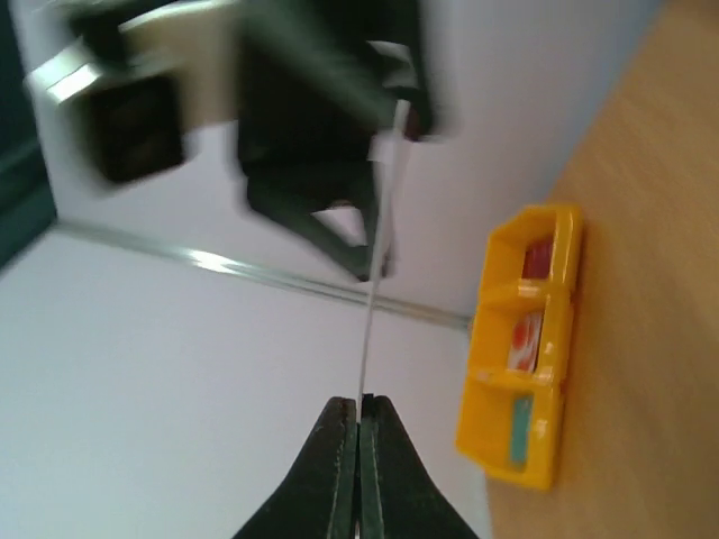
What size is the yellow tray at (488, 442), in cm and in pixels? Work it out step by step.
Real size: about 36.2 cm
Edge pixels: (502, 478), (538, 207)
Apparent size = sqrt((538 - 502)^2 + (478 - 207)^2) = 273 px
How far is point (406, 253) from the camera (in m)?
0.91
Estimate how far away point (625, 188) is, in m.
0.54
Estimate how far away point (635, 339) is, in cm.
46.0
